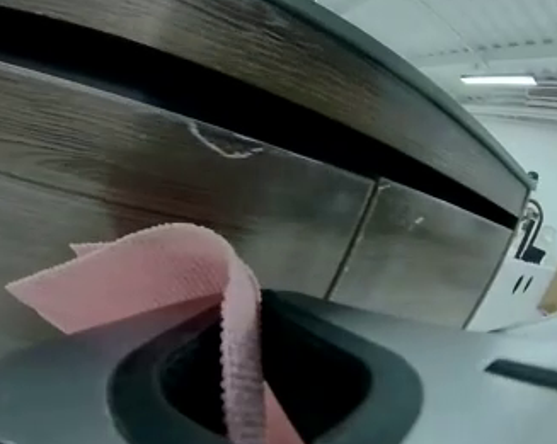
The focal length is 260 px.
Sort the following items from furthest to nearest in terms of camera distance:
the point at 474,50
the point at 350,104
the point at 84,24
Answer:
the point at 474,50 > the point at 350,104 > the point at 84,24

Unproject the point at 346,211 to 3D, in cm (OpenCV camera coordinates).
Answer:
(5.2, -0.7, 19.6)

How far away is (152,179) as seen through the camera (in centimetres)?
13.2

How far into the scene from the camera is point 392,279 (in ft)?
0.854

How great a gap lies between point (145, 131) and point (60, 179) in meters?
0.056

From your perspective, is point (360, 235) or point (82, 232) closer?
point (82, 232)

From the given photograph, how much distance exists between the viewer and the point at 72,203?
11.9 centimetres

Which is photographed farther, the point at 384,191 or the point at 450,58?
the point at 450,58

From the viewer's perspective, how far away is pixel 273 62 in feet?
0.415

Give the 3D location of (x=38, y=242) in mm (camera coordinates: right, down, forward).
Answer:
(-143, 20, 120)

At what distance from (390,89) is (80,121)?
0.200 meters

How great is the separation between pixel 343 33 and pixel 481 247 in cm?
35.0

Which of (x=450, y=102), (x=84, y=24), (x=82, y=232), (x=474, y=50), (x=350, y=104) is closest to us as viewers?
(x=84, y=24)

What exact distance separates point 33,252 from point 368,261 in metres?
0.255

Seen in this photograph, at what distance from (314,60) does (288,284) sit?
16.2cm

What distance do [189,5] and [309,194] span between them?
0.449 feet

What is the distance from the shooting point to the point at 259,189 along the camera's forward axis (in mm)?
160

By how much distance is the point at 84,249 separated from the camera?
127 millimetres

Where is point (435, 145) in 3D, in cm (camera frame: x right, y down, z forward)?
(13.8, -6.1, 20.4)

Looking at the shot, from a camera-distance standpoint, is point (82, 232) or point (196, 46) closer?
point (196, 46)

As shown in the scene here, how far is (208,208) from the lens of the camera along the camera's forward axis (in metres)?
0.152

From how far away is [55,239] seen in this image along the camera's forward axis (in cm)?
12.3

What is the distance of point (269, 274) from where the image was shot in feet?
0.634
